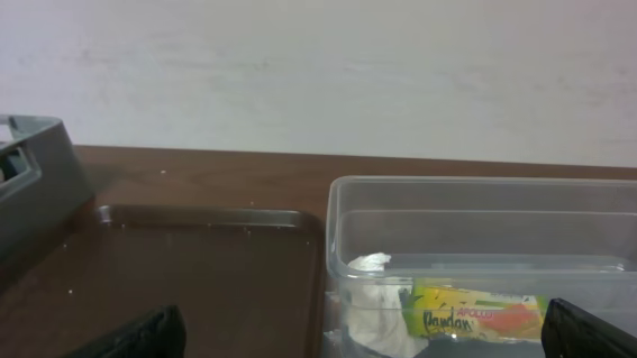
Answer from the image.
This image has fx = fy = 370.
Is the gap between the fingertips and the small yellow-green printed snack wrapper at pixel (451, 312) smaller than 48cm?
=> Yes
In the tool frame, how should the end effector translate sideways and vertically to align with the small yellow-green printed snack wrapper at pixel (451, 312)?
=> 7.6cm to the right / 13.5cm down
